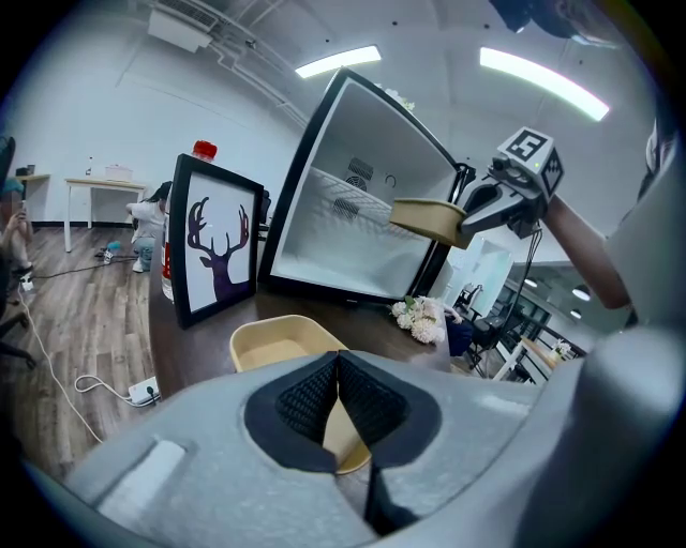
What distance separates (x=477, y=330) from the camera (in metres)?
1.730

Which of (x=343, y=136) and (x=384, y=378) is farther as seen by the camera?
(x=343, y=136)

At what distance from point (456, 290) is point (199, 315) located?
16.755 feet

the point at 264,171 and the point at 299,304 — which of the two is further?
the point at 264,171

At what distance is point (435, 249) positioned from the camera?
42.0 centimetres

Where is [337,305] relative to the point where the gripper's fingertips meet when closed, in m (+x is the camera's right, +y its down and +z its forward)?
(-0.012, 0.030, 0.281)

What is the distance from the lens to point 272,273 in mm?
300

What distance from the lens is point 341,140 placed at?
0.412 metres

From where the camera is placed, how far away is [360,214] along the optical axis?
546 millimetres

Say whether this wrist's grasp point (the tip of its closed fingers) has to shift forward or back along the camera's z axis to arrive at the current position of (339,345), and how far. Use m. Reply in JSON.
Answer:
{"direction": "forward", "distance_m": 0.083}

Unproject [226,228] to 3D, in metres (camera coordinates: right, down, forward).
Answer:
(-0.164, -0.063, 0.206)

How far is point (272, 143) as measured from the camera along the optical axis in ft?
8.413

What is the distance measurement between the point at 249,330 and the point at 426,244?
18.49 inches

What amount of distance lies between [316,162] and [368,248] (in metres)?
0.344

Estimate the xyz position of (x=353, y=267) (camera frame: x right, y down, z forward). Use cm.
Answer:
(5.3, -1.7, 59.5)

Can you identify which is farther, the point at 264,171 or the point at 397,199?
the point at 264,171

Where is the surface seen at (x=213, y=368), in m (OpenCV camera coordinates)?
(-0.135, 0.106, 0.134)

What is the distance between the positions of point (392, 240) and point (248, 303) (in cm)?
47.9

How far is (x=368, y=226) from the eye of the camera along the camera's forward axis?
22.44 inches

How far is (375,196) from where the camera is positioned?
53.4 centimetres

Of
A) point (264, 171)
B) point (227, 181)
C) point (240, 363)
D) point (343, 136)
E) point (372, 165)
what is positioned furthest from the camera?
point (264, 171)

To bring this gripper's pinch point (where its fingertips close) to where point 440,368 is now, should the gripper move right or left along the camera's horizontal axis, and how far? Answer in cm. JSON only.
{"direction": "right", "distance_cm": 20.1}

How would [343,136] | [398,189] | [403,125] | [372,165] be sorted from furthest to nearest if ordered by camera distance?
1. [398,189]
2. [372,165]
3. [343,136]
4. [403,125]

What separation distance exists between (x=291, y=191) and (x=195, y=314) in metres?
0.240

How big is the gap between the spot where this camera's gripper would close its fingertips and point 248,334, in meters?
0.125

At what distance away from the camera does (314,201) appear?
472 mm

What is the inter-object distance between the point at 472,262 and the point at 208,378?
206.23 inches
